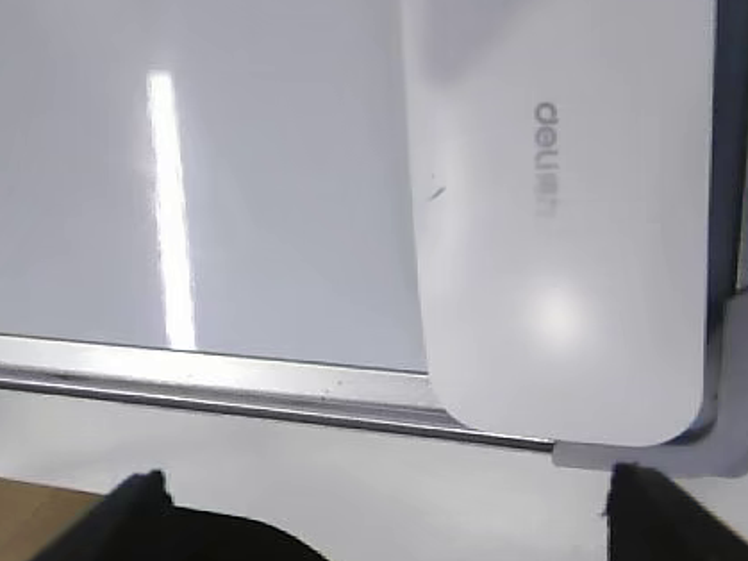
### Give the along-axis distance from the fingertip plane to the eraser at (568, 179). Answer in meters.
Something like 0.08 m.

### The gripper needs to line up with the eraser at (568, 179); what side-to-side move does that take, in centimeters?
I'd say 4 cm to the right.

